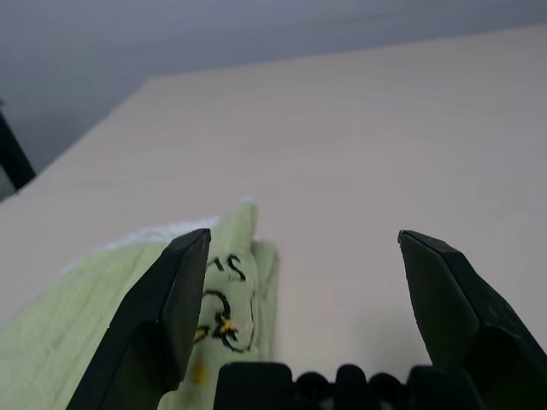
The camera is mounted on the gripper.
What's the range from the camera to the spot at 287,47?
roughly 0.794 metres
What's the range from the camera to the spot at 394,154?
roughly 0.385 metres
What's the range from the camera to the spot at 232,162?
roughly 0.427 metres
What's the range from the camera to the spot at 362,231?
roughly 0.272 metres
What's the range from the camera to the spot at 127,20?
roughly 0.828 metres
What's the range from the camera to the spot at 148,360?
roughly 0.077 metres
